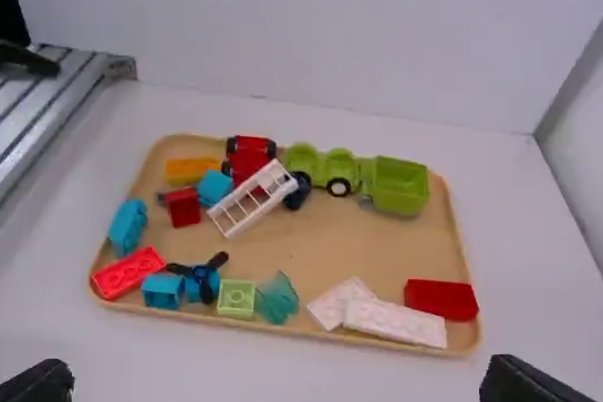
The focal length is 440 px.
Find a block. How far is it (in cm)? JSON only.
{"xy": [382, 319], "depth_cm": 40.1}
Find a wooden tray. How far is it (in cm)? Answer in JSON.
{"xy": [325, 244], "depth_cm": 48.2}
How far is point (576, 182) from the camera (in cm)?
59.6
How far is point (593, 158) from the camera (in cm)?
57.1
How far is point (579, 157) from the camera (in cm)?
59.9
